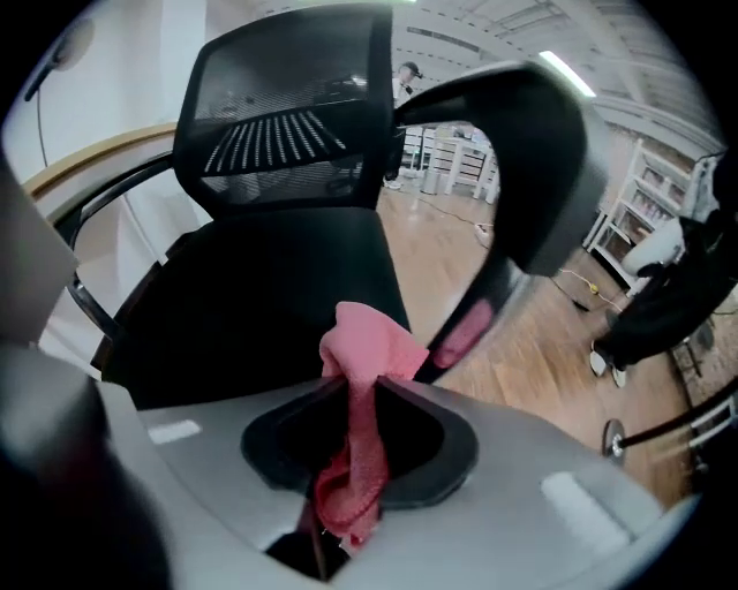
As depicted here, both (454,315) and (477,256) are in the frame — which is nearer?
(454,315)

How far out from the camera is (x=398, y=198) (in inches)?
71.44

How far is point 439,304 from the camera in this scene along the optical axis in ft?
2.58

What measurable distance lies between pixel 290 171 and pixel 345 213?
0.15m

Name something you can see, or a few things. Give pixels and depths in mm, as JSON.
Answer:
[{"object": "pink cloth", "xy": [367, 345], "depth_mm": 112}]

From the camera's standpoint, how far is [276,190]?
0.34m

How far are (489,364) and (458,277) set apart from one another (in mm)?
514

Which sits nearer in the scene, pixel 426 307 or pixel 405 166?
pixel 426 307

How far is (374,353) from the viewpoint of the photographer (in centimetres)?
11.0

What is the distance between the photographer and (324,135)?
0.25 meters

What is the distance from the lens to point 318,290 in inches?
8.75

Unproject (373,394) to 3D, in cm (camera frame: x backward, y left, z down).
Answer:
(-9.9, -0.4, 6.3)

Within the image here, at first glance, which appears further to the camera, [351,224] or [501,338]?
[501,338]

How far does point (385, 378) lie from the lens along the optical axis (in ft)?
0.33

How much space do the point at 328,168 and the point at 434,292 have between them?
72.3cm

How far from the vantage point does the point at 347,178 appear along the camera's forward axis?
0.32 meters

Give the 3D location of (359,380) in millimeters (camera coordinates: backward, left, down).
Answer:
(-99, 4, 54)

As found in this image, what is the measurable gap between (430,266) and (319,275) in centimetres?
87.5
